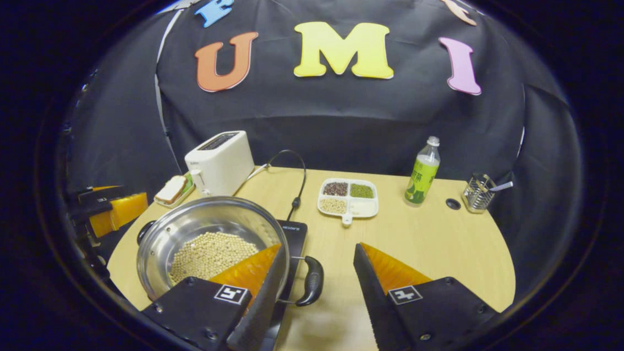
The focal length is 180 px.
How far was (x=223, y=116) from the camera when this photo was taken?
650 millimetres

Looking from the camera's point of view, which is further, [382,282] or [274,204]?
[274,204]

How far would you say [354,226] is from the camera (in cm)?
38.9

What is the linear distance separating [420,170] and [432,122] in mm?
326

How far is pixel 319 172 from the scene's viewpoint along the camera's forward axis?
603 mm

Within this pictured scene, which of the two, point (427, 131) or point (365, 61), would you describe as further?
point (427, 131)

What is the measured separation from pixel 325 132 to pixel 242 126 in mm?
342

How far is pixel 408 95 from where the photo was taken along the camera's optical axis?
1.656 ft

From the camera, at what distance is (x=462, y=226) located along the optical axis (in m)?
0.330

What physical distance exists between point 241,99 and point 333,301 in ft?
2.510

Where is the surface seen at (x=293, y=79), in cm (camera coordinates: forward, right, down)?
(54.9, -7.0, -39.3)

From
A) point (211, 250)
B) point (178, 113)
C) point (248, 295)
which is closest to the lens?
point (248, 295)

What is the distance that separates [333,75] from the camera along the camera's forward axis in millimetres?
523

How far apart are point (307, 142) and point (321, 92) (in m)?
0.223

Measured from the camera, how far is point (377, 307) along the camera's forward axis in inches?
2.55

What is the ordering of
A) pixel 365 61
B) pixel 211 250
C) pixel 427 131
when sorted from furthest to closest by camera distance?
pixel 427 131 → pixel 365 61 → pixel 211 250

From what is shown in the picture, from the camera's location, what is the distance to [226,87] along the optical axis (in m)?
0.574

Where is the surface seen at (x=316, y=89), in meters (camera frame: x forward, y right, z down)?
(0.560, 0.012, -0.344)

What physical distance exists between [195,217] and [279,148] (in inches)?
19.04

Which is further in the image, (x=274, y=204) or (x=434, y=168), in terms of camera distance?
(x=274, y=204)

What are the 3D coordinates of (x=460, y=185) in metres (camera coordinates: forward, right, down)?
(0.490, 0.560, 0.040)

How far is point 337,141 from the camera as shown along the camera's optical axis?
650mm

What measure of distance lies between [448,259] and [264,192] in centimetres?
53.1
